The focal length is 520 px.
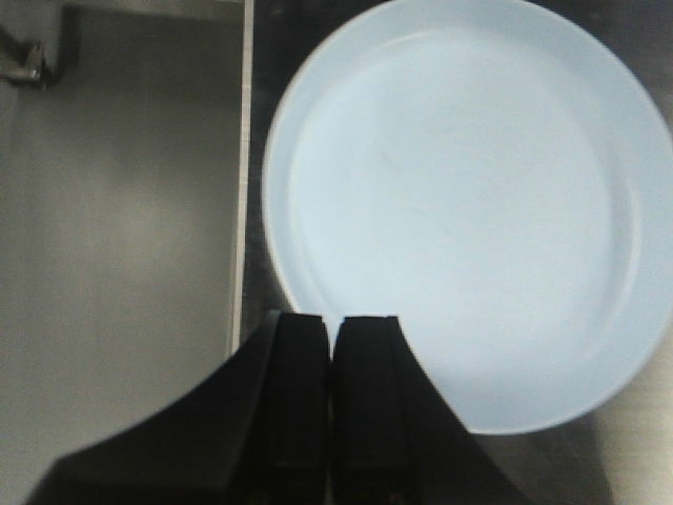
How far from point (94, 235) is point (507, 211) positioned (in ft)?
3.023

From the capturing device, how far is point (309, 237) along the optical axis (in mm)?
221

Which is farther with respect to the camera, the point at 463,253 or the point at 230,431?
the point at 463,253

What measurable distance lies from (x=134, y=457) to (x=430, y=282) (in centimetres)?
17.5

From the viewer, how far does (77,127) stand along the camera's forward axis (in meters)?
1.007

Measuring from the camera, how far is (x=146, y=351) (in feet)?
3.196

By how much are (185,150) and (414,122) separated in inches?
33.39

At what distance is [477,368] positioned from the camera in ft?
0.716

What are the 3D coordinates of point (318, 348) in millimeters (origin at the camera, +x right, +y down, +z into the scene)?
(-1, 23, 99)

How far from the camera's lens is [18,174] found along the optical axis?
996 mm

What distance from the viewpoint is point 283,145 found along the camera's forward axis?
218 mm

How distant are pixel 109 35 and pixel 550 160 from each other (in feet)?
3.319

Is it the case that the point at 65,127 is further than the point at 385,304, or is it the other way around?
the point at 65,127

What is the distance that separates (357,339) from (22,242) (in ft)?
3.479

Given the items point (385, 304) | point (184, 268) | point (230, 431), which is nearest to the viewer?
point (230, 431)

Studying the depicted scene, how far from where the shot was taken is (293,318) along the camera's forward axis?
11.0cm

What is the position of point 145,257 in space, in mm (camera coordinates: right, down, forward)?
(-341, 52, 991)

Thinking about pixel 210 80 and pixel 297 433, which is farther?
pixel 210 80

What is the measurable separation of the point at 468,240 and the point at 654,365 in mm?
102

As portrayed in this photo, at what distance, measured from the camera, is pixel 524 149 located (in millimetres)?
237

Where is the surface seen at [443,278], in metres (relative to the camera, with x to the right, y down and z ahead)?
(0.051, 0.021, 0.224)

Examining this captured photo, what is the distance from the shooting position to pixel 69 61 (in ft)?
3.333

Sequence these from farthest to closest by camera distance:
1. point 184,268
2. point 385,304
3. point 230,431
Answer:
point 184,268, point 385,304, point 230,431
